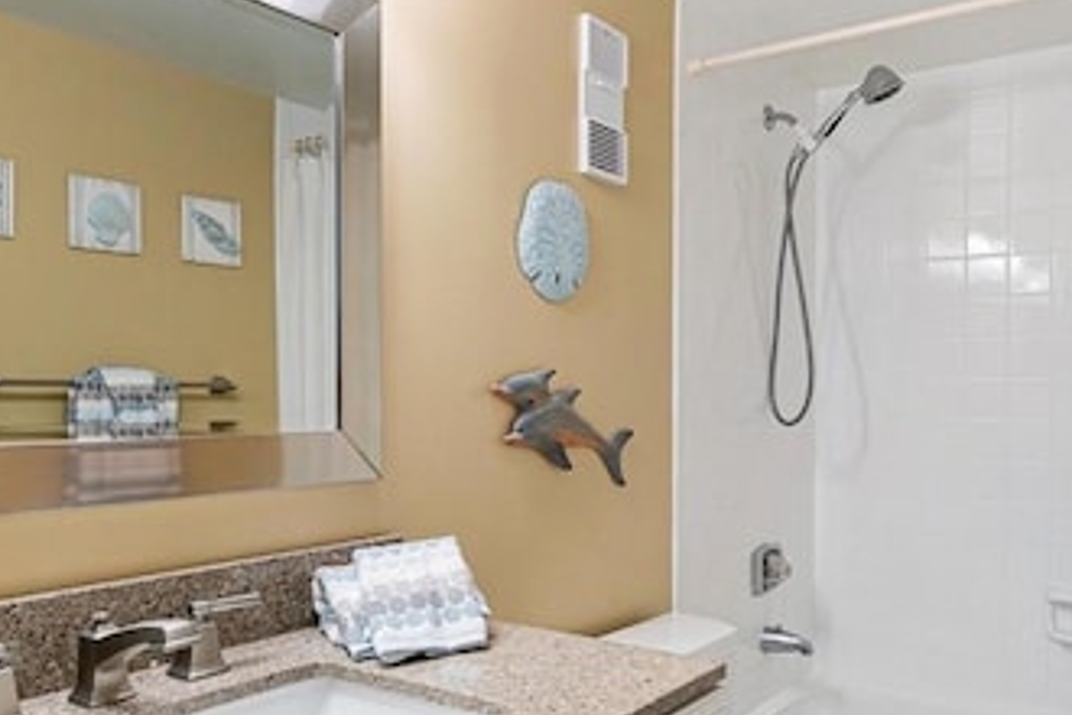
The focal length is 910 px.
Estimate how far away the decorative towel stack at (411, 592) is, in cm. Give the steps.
Edges: (312, 602), (486, 603)
Physical size ≈ 23.1 cm
Size in the image = √((486 - 312)² + (603 - 602)²) = 174 px
Depth = focal length · physical size / size in the image = 910 · 23.1 / 174 = 120.8 cm
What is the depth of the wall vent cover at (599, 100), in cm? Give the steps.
Edges: (603, 20), (603, 181)
Physical size ≈ 32.7 cm
Size in the image = 181 - 20 = 161 px
Depth = focal length · physical size / size in the image = 910 · 32.7 / 161 = 184.8 cm
